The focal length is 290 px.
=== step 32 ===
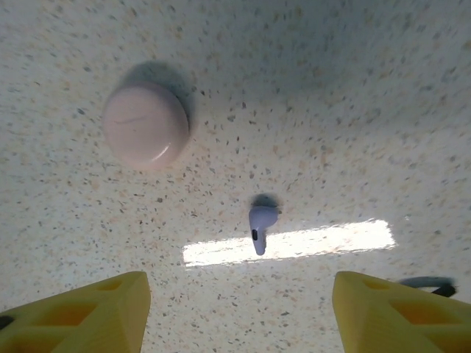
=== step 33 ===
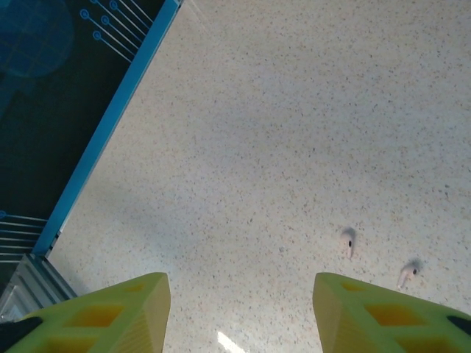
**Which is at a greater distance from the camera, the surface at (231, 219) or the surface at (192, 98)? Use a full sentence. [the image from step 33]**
Seen from the camera, of the surface at (231, 219) and the surface at (192, 98) the further one is the surface at (192, 98).

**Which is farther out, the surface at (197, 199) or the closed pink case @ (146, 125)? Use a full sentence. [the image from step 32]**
Of the surface at (197, 199) and the closed pink case @ (146, 125), the one with the larger depth is the surface at (197, 199).

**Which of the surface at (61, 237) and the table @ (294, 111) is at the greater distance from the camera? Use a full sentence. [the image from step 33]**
When the surface at (61, 237) and the table @ (294, 111) are compared by camera distance, the farther is the surface at (61, 237).

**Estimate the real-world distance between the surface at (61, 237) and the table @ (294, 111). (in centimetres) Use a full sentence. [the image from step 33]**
The actual distance between the surface at (61, 237) and the table @ (294, 111) is close to 55.8 centimetres.

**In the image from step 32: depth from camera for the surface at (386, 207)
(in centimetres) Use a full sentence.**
From the lens, the surface at (386, 207) is about 15.5 centimetres away.

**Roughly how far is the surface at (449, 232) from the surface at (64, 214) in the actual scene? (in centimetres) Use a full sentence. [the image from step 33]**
The vector from the surface at (449, 232) to the surface at (64, 214) has a length of 71.8 centimetres.

